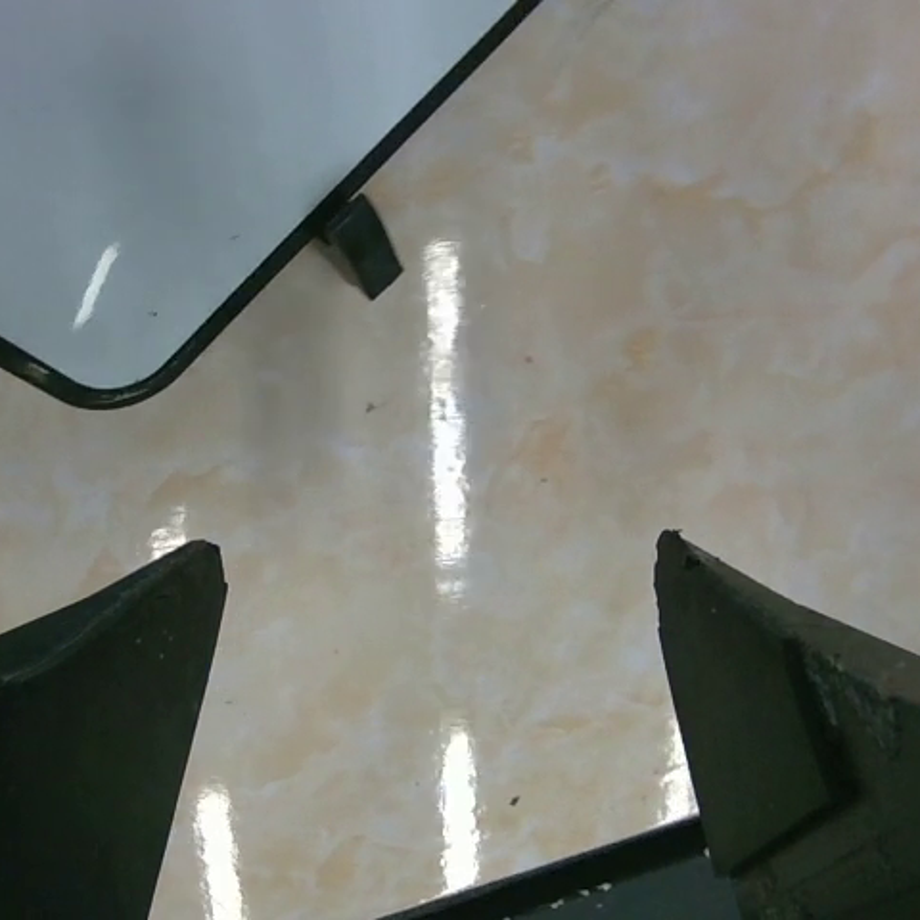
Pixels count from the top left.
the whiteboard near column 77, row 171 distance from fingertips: 4.0 inches.
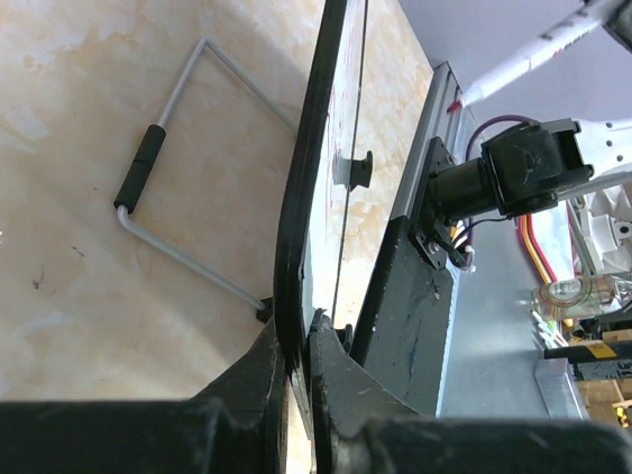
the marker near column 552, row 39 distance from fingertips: 5.8 inches.
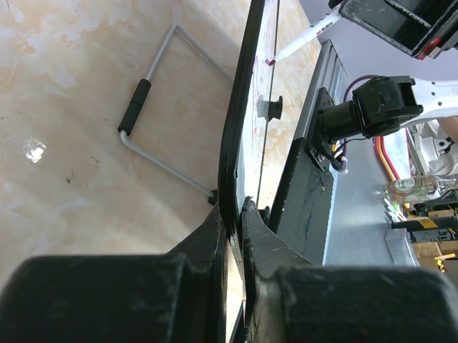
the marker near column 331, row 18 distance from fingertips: 7.1 inches.
